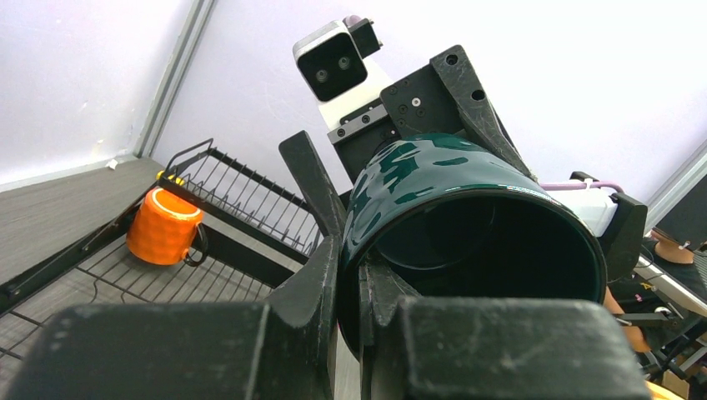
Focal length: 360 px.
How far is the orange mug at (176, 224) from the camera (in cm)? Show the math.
Actual size ≈ 9.9 cm
Endpoints: (157, 264), (187, 203)
Size in the image = √((187 - 157)² + (264 - 203)²) = 68 px
Distance = focal length · actual size / size in the image = 360 · 9.9 / 68 = 52.4 cm
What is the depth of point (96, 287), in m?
0.442
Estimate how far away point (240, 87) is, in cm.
79.1
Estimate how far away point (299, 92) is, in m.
0.783
